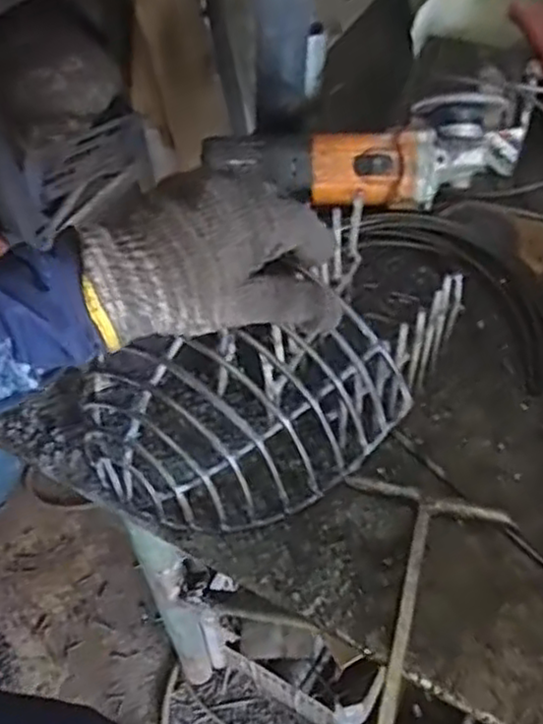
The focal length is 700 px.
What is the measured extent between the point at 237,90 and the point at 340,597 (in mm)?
1085

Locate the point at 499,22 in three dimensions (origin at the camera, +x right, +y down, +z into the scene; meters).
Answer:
(0.259, -0.384, 0.815)

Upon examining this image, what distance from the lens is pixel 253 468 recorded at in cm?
53.0

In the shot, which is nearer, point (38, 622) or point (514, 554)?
point (514, 554)

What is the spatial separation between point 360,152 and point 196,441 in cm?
30.4

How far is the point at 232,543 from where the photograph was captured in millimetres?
485

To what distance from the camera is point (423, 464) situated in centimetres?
52.6

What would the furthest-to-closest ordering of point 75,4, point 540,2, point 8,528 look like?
point 8,528 > point 75,4 > point 540,2

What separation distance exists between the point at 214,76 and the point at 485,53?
1.936 feet

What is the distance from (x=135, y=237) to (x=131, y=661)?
1096 mm

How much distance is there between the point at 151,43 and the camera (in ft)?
4.013

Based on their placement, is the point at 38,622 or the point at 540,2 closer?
the point at 540,2

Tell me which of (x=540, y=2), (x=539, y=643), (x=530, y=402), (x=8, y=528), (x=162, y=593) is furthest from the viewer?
(x=8, y=528)

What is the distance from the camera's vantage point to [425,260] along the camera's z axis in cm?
66.1

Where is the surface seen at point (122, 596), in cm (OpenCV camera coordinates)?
(-29.2, 46.0, 135.5)

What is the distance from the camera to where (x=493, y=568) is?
1.571 feet

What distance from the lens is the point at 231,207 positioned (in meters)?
0.403

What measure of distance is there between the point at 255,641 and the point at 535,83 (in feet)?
2.990

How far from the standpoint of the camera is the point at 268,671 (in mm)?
1125

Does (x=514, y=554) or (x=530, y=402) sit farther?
(x=530, y=402)

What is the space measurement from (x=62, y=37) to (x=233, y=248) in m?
1.134

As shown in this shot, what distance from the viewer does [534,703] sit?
42.7 centimetres

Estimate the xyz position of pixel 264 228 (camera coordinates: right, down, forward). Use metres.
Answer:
(-0.004, -0.077, 0.415)
